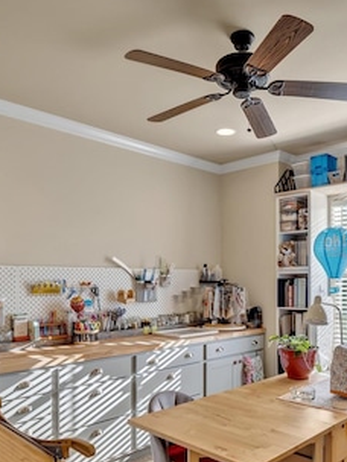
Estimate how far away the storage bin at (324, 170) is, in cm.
402.3
